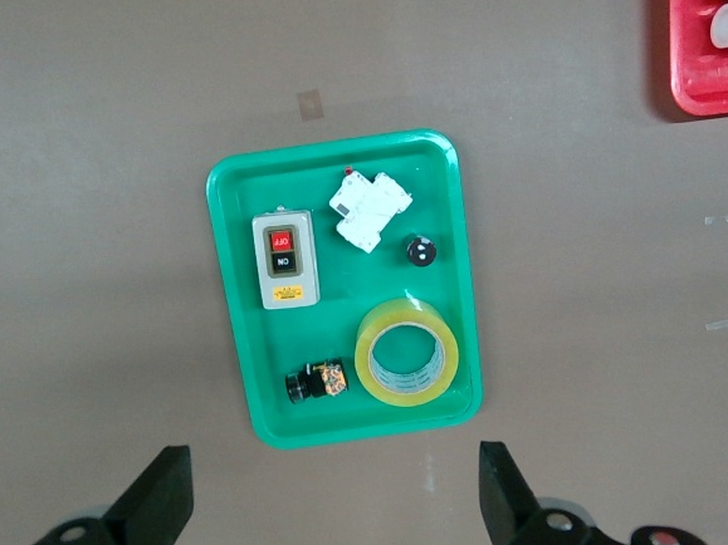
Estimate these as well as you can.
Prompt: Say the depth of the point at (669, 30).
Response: 496 millimetres

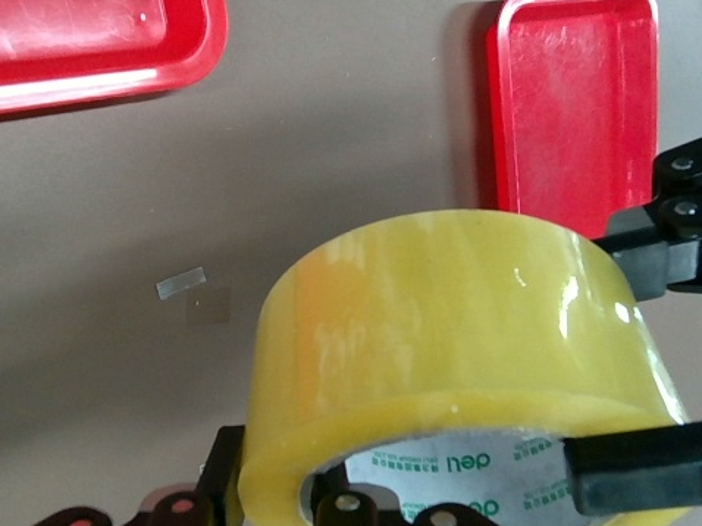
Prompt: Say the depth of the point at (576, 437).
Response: 111 millimetres

